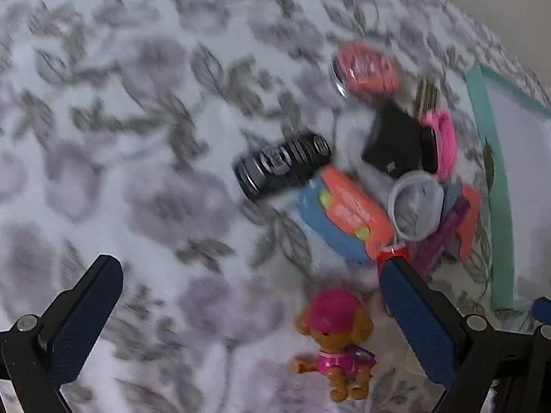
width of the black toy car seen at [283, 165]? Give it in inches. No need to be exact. ~1 in
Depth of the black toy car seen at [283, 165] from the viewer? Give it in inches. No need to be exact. ~7 in
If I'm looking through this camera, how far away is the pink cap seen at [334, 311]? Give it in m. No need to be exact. ~0.15 m
